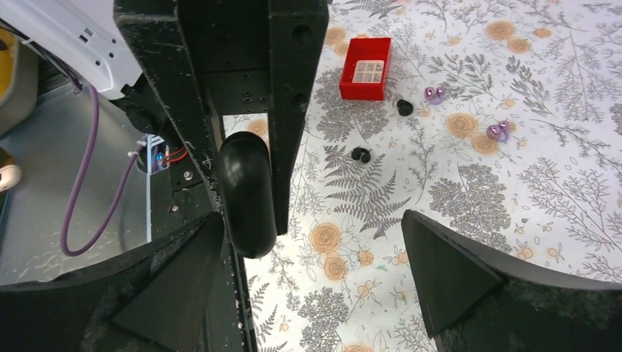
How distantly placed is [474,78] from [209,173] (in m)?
0.437

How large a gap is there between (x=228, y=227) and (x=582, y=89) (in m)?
0.484

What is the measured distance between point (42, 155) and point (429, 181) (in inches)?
28.42

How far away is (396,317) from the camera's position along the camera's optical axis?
350 millimetres

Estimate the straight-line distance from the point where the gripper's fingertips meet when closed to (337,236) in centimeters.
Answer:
26.4

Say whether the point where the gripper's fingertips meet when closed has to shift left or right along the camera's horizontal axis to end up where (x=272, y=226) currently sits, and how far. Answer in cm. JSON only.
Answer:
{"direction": "left", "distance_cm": 2.0}

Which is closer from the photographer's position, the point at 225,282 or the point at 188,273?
the point at 188,273

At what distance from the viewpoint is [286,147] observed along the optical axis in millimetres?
156

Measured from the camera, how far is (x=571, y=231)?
13.48 inches

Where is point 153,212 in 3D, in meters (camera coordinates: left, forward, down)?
(0.249, 0.490, 0.051)

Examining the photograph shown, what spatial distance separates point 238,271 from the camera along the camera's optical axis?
0.421 meters

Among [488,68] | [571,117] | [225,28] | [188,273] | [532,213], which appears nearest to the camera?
[188,273]

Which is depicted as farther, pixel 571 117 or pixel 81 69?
pixel 571 117

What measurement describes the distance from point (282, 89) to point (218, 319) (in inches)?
13.90

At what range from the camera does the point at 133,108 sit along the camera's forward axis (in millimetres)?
414

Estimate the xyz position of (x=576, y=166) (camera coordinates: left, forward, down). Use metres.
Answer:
(-0.309, 0.370, -0.016)

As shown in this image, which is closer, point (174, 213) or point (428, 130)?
point (428, 130)

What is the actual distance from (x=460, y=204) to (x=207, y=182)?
325 millimetres

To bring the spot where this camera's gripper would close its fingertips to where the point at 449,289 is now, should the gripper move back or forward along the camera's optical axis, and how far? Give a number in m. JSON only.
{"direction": "back", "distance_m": 0.052}

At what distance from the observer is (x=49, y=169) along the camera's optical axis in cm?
59.8

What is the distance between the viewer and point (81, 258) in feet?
1.607

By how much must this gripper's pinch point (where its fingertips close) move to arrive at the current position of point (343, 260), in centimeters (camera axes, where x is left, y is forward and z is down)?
(-3.7, 24.1, 8.1)

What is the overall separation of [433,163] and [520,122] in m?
0.124

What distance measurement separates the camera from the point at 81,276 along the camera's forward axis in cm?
7.4

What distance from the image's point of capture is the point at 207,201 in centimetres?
47.4

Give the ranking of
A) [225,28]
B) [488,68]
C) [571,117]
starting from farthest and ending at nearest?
[488,68]
[571,117]
[225,28]

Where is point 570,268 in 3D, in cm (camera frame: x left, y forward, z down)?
(-26.9, 32.9, 9.3)
